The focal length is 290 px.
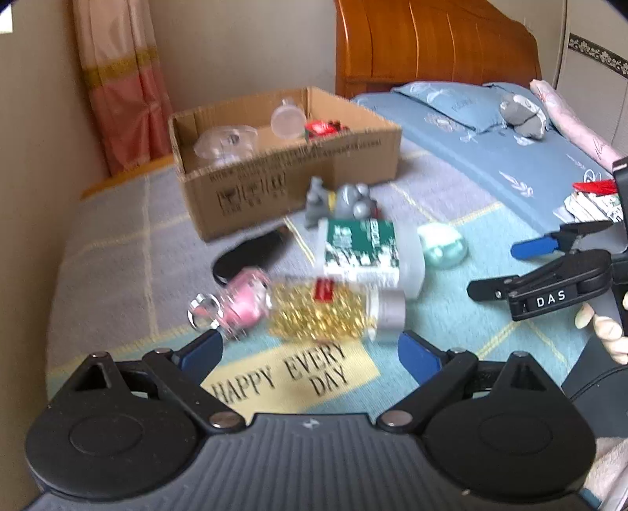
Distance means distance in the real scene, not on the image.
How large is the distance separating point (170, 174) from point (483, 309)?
1.419 ft

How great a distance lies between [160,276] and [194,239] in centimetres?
5.5

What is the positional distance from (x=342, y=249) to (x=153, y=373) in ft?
0.530

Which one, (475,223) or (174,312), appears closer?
(174,312)

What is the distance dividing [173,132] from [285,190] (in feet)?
0.604

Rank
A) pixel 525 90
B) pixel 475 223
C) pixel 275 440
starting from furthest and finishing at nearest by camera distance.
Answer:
pixel 525 90 → pixel 475 223 → pixel 275 440

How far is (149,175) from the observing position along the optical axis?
0.387 m

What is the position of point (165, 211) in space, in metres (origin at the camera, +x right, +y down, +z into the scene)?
(-0.177, -0.064, 0.323)

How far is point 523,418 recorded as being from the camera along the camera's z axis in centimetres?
4.6

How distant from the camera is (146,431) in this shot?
47 mm

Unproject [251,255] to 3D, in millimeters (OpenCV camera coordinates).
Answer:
(-52, -8, 254)

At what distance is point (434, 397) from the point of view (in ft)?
0.212

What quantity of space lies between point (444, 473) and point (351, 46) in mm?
1197

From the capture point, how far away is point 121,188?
36.9 centimetres

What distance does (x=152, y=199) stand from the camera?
341 mm

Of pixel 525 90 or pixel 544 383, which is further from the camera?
pixel 525 90

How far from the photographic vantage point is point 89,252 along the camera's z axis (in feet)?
0.894

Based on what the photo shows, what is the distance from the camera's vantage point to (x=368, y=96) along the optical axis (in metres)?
0.995

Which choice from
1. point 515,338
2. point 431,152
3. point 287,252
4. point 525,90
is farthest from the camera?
point 525,90

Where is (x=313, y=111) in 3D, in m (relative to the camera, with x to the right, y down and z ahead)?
(0.006, -0.272, 0.471)

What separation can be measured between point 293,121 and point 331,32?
950 mm

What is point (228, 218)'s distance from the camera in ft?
0.906

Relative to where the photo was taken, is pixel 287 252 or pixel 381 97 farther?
pixel 381 97
